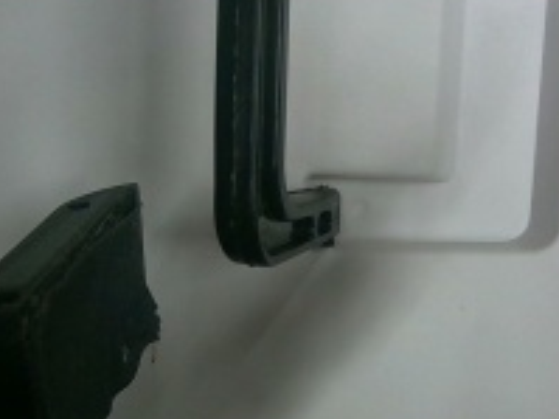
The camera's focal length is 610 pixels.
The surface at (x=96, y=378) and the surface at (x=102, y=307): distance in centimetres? 0.9
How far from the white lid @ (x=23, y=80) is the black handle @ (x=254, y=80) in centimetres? 6.1
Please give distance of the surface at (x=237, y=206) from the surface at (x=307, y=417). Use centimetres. 7.0
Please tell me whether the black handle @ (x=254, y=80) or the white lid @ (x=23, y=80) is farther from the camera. white lid
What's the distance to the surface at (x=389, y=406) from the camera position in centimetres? 13.9
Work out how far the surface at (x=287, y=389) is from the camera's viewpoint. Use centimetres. 13.6
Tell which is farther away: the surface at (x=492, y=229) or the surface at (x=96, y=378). surface at (x=492, y=229)
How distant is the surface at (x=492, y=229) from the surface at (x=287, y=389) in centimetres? 6.0
